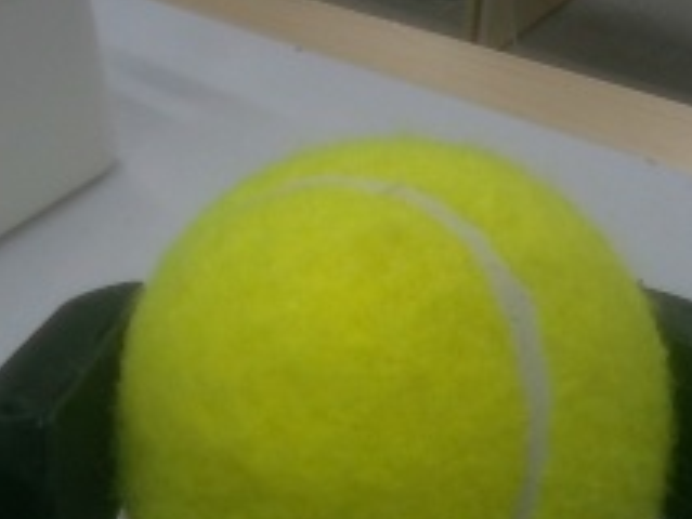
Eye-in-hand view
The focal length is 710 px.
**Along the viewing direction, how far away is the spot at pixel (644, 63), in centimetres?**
about 176.8 cm

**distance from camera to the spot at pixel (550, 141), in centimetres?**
about 33.7 cm

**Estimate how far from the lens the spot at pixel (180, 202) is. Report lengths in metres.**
about 0.301 m

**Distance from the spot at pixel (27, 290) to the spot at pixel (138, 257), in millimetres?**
about 43 mm

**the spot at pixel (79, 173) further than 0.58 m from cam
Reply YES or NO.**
NO

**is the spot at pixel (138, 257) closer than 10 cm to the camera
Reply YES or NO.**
NO

